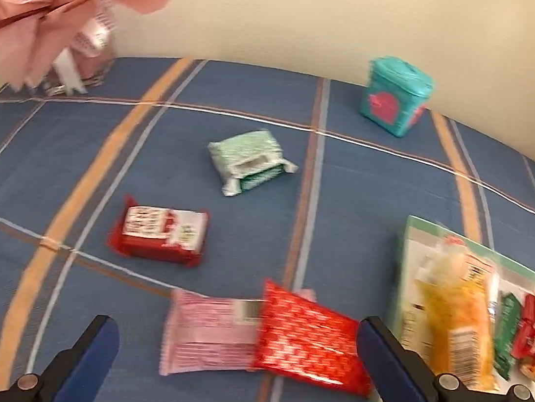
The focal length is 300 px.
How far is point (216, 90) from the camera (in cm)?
38.4
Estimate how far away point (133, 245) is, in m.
0.234
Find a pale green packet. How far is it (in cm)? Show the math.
Location: (249, 160)
Edge pixels: (218, 170), (281, 149)
Size in the image = √((281 - 218)² + (170 - 149)²) = 66 px
Actual size ≈ 6.5 cm
Distance = focal length · actual size / size in the image = 300 · 6.5 / 66 = 29.5 cm
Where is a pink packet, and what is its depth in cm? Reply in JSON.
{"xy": [208, 332], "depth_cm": 19.0}
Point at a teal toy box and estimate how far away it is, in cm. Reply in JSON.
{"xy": [398, 89], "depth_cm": 30.1}
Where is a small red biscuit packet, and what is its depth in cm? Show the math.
Location: (151, 233)
Edge pixels: (153, 258), (163, 207)
Size in the image = √((163 - 153)² + (258 - 207)²) = 52 px
Actual size ≈ 4.3 cm
Distance = focal length · actual size / size in the image = 300 · 4.3 / 52 = 24.8 cm
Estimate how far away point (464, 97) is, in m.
0.379
